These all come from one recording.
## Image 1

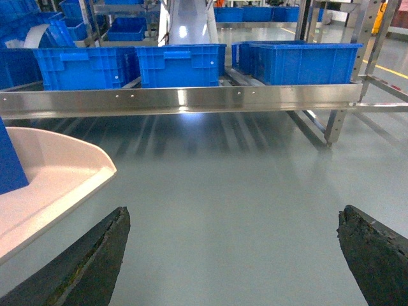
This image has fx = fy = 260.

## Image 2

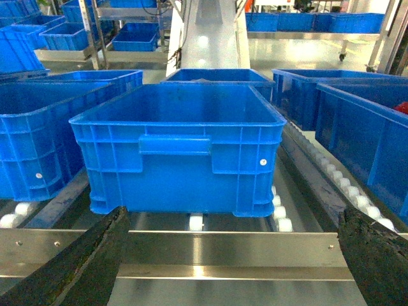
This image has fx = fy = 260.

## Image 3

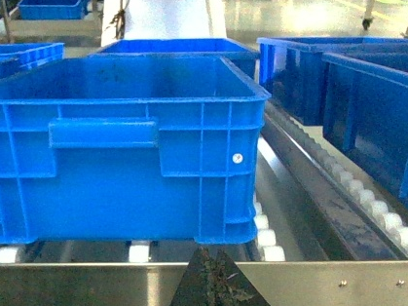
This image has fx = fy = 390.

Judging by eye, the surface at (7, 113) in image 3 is 14.2 inches from the camera.
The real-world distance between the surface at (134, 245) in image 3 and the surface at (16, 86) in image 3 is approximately 10.5 inches.
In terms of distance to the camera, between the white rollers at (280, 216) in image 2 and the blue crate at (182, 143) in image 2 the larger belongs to the white rollers.
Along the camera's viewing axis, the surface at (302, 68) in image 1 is 39.7 inches out.
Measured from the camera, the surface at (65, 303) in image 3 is 14.5 inches away.
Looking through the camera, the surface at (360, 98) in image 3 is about 27.1 inches away.
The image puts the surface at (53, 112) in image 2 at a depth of 18.1 inches.
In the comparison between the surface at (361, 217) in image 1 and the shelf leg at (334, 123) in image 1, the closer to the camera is the surface at (361, 217) in image 1.
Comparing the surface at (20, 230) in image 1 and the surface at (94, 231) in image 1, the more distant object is the surface at (20, 230) in image 1.
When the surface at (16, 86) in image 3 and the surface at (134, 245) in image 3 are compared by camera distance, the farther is the surface at (16, 86) in image 3.
